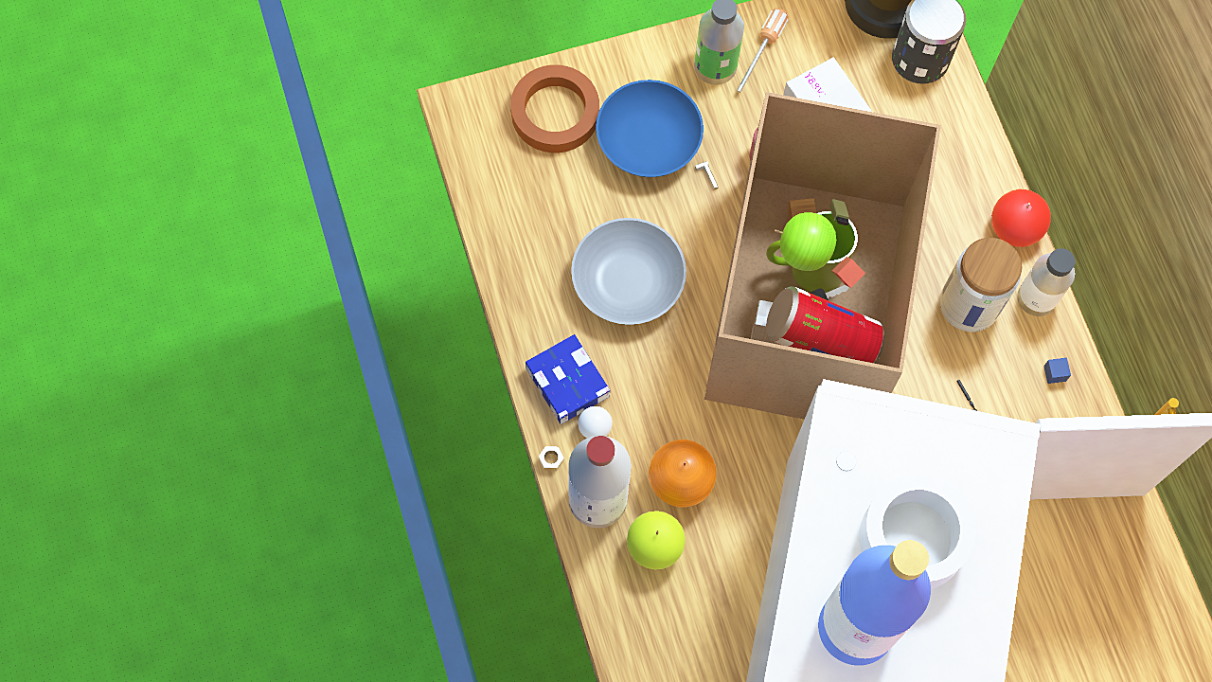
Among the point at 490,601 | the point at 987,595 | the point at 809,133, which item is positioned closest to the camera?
the point at 987,595

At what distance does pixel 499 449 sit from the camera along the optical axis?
2.779 meters

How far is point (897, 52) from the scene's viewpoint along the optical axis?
2270 mm

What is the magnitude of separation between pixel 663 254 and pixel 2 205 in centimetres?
126.2

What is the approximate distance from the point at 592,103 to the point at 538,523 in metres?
0.758

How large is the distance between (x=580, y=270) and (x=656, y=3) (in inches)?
39.44

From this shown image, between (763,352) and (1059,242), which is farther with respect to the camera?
(1059,242)

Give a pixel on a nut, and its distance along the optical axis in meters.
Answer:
(551, 451), 2.113 meters

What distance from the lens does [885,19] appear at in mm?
2285

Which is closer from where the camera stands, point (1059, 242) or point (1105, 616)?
point (1105, 616)

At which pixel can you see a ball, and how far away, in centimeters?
[595, 421], 209.4 centimeters

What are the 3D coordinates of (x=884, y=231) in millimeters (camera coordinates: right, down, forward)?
(343, -134, 2222)

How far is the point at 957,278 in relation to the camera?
2090 mm

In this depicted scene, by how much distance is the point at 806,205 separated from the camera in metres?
2.194

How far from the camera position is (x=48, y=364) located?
2.813 metres

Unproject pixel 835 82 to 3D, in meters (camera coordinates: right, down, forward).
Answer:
(0.281, -0.316, 2.211)

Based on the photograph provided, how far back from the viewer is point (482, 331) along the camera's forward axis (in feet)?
9.331

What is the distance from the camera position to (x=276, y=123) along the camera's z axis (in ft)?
9.710

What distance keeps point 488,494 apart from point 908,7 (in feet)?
3.300
